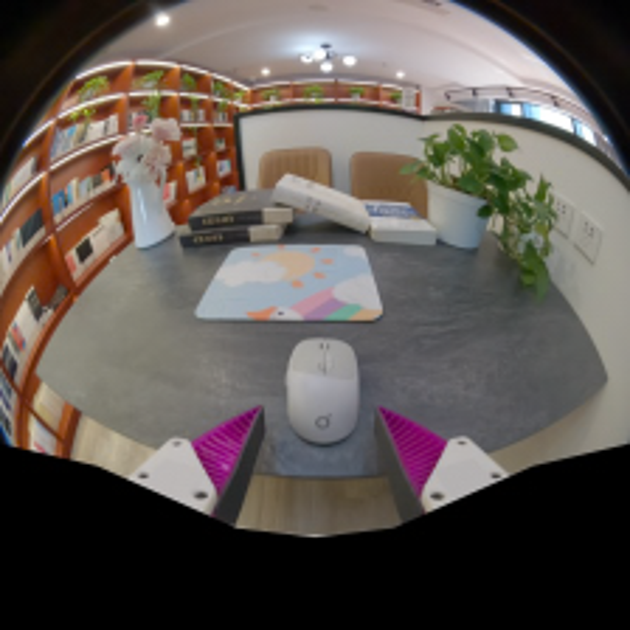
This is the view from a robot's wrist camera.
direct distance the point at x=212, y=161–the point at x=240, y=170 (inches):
73.8
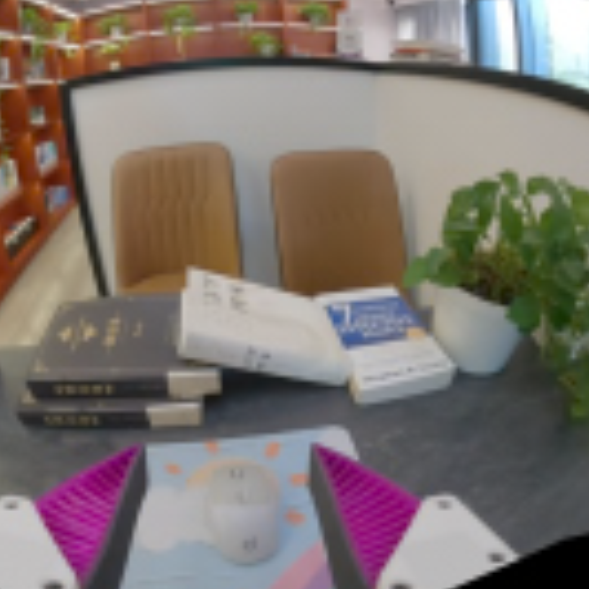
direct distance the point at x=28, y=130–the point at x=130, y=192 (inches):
85.1
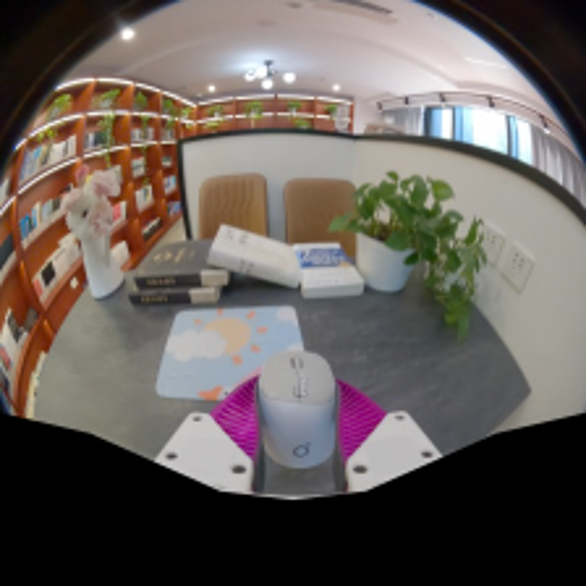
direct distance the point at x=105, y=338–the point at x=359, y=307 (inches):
22.5
